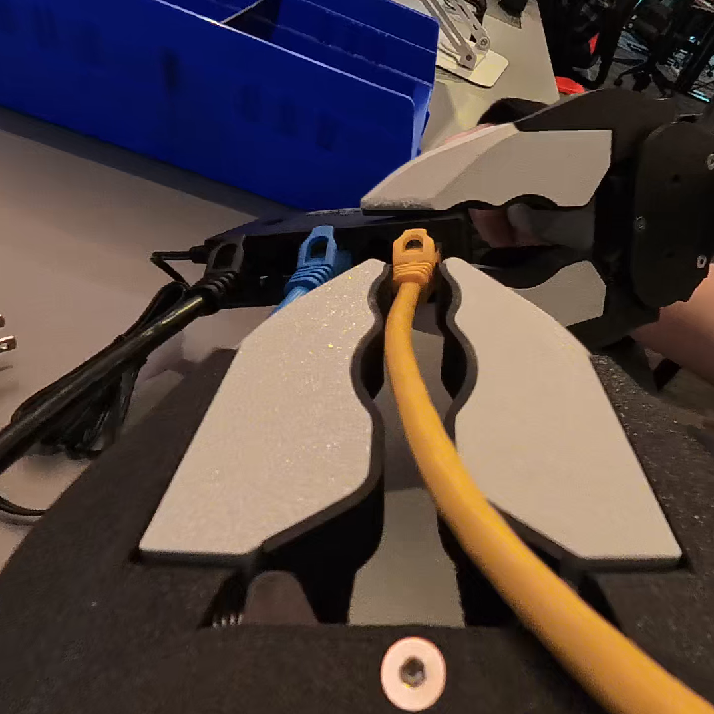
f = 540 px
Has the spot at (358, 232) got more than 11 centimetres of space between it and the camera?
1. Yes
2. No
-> 1
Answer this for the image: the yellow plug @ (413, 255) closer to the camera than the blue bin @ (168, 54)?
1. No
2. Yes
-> 2
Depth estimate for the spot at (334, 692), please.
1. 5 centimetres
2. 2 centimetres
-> 1
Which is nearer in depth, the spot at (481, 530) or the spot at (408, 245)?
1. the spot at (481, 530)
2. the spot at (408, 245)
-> 1
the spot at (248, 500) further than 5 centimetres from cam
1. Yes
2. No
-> 1
